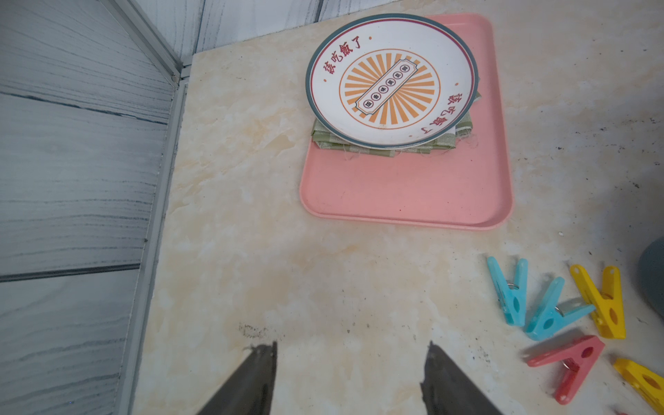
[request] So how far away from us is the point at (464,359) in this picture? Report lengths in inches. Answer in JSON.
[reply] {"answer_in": 7.6}
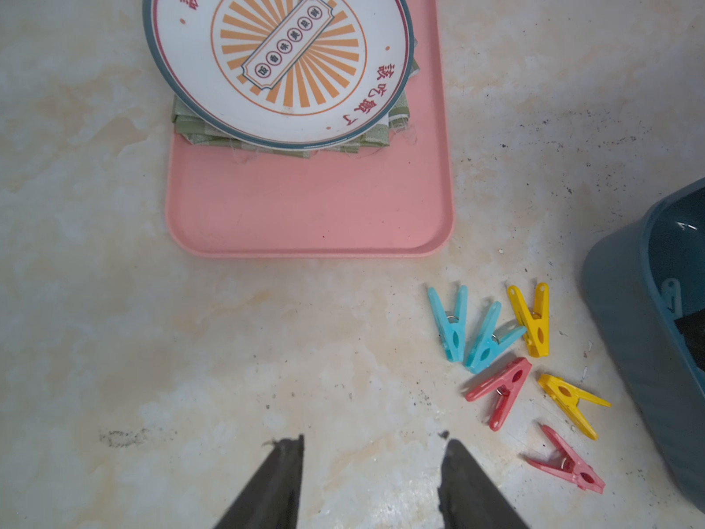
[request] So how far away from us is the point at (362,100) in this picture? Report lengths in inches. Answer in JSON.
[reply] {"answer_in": 9.6}
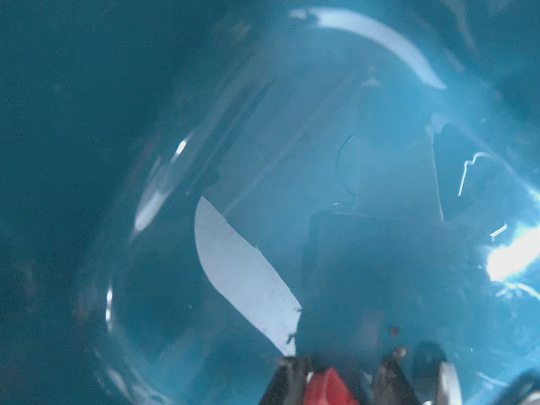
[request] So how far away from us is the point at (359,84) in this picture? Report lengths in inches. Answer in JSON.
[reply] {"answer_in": 2.8}
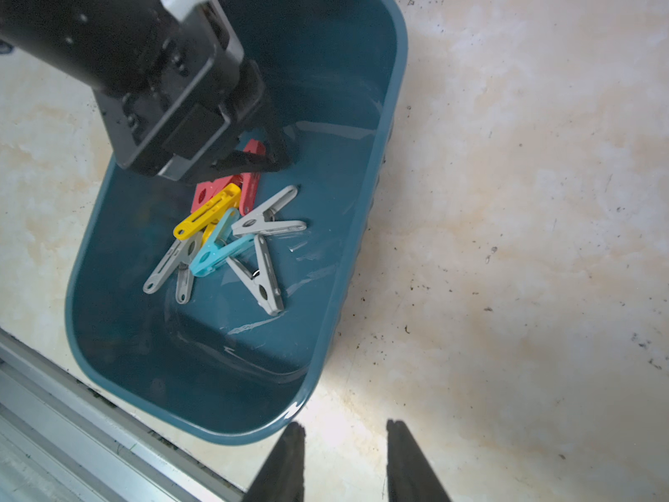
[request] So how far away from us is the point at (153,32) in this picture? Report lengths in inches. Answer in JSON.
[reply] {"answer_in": 4.6}
